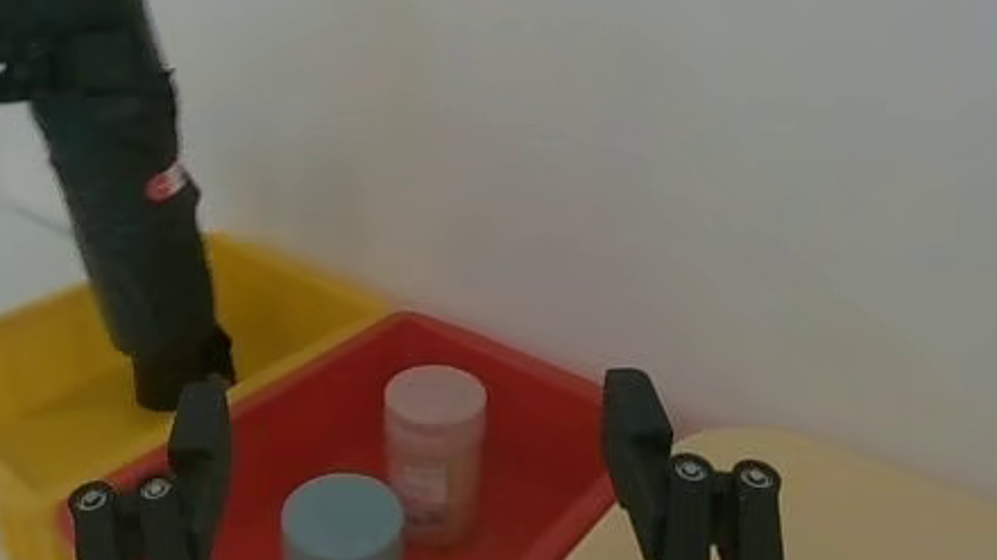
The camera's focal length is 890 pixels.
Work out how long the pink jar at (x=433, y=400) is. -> 8.9 cm
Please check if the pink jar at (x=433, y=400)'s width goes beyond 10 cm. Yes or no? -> no
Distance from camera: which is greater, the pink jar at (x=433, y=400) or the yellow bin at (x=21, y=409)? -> the yellow bin
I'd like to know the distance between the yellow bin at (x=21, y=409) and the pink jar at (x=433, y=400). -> 28.1 cm
